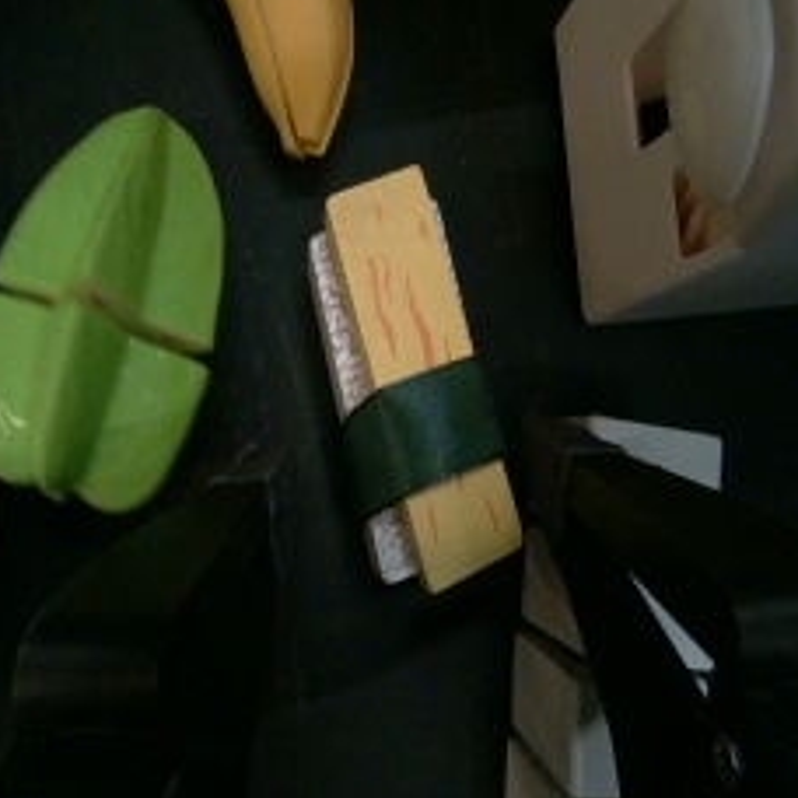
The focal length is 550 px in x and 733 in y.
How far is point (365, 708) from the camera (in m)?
0.147
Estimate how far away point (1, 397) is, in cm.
11.0
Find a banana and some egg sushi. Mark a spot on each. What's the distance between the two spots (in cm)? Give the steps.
Banana: pixel (285, 47), depth ≈ 13.0 cm
Egg sushi: pixel (407, 379), depth ≈ 12.7 cm
Gap across the image ≈ 6.6 cm
Depth gap = 13.0 - 12.7 = 0.3 cm
Total distance = √(gap across the image² + depth gap²) = √(6.6² + 0.3²) = 6.6 cm
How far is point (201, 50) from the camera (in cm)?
15.7
